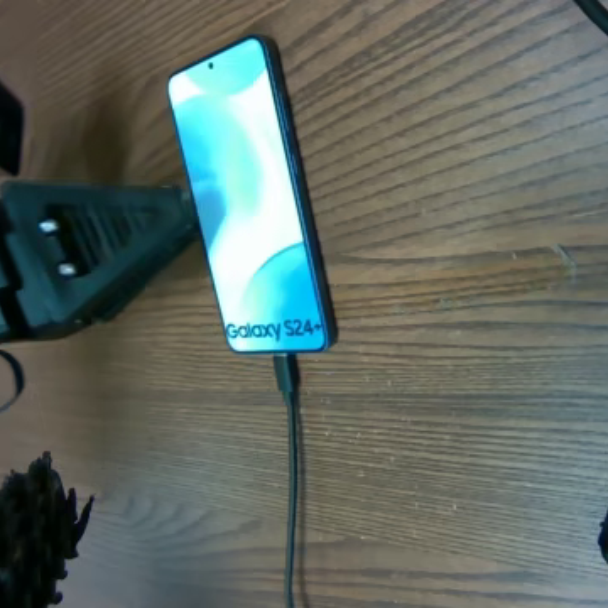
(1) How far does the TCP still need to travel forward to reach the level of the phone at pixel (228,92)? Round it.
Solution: 9 in
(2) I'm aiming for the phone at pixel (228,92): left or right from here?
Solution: left
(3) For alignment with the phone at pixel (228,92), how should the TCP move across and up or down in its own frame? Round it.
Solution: left by 3 in, then up by 2 in
